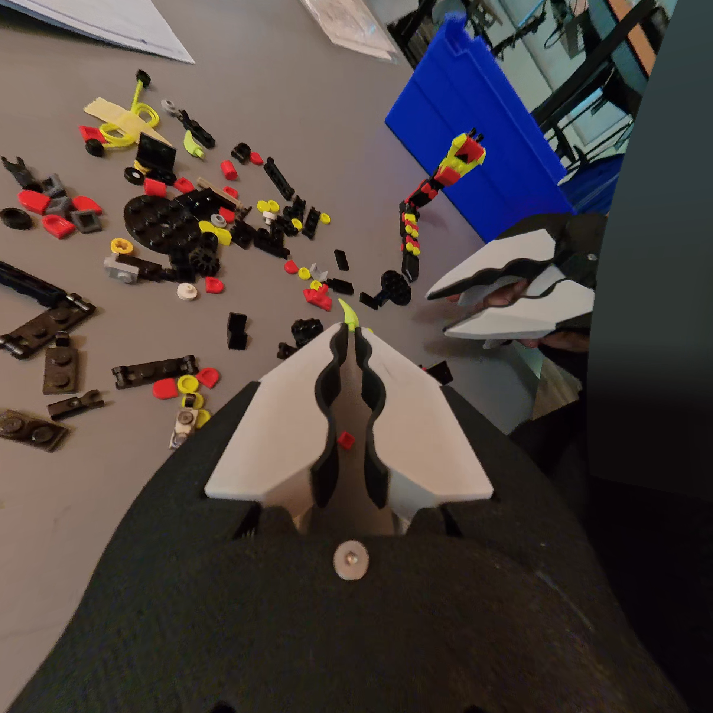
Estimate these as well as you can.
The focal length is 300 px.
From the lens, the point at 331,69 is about 33.1 centimetres away.
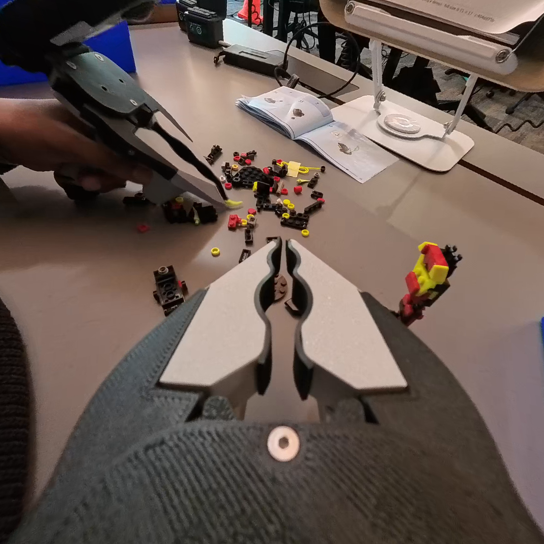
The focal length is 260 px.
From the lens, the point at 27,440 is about 16.3 centimetres away.
